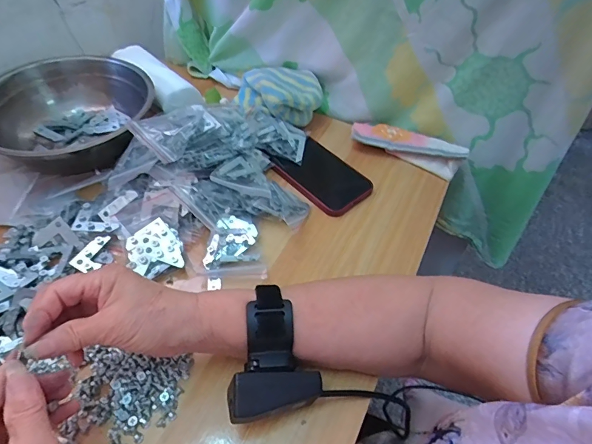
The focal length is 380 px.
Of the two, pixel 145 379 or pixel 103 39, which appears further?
pixel 103 39

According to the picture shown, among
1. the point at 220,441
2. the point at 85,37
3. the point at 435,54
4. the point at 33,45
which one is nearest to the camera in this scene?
the point at 220,441

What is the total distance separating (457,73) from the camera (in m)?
0.482

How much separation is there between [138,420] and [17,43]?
1.763ft

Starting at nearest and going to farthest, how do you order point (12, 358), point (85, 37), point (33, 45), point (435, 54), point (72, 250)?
point (12, 358) → point (72, 250) → point (435, 54) → point (33, 45) → point (85, 37)

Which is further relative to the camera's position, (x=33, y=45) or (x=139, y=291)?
(x=33, y=45)

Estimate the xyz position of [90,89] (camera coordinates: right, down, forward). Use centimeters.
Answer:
(-29.5, -19.1, 55.1)

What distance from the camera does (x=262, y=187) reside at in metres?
0.446

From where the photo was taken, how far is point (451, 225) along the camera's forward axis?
0.615 m

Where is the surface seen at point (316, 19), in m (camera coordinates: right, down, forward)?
(0.028, -0.275, 0.521)

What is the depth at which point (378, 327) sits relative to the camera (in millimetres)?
303

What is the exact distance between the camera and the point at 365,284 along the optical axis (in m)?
0.316

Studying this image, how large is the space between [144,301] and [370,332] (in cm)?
17.2

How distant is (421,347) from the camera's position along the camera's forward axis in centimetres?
30.7

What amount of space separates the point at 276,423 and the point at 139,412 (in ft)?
0.362

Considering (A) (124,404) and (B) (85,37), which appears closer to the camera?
(A) (124,404)

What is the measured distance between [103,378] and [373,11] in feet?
1.659

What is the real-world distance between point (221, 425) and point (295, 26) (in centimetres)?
49.7

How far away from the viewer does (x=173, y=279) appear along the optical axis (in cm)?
39.4

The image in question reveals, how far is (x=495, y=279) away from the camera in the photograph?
122.0cm

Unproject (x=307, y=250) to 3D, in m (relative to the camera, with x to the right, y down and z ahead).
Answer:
(0.012, 0.032, 0.424)

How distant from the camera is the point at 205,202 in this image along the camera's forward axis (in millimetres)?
409
